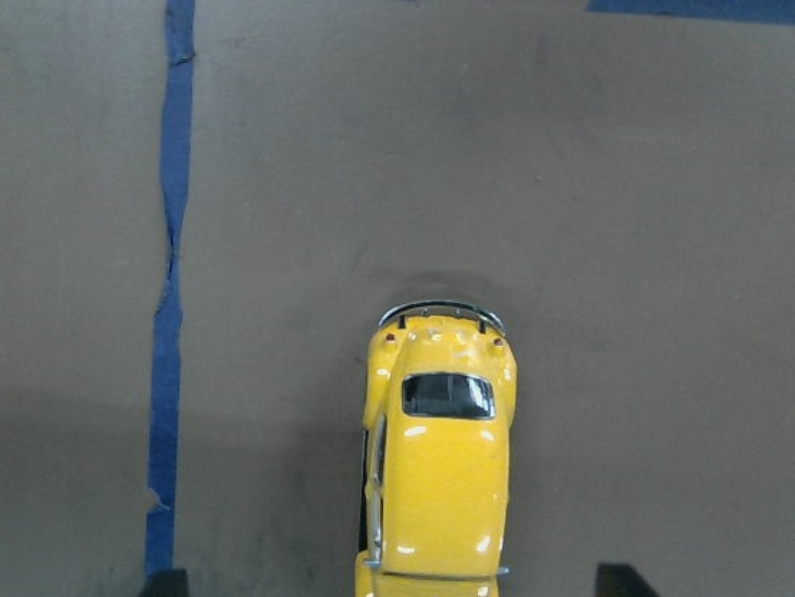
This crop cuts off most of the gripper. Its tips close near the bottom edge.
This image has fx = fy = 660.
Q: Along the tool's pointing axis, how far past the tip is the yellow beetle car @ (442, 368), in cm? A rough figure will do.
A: About 4 cm.
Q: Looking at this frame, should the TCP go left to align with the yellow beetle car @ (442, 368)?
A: nope
